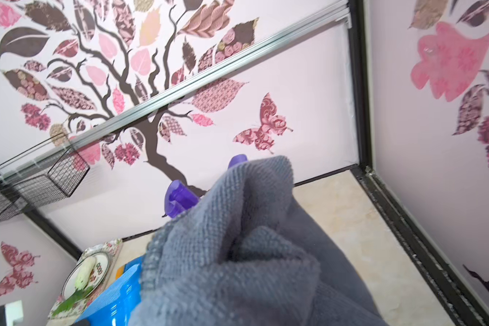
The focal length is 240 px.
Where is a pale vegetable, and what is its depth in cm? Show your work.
Pixel: (87, 264)
Edge pixels: (77, 289), (90, 256)
Apparent size = √((90 − 77)² + (289 − 256)²) = 35 px
Physical size ≈ 13.7 cm
Distance = focal length × physical size / apparent size = 240 × 13.7 / 35 = 93.9 cm
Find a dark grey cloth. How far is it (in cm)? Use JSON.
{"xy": [220, 295], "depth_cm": 6.3}
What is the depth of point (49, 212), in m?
1.016
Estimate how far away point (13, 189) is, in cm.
88.9
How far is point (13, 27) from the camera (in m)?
0.632
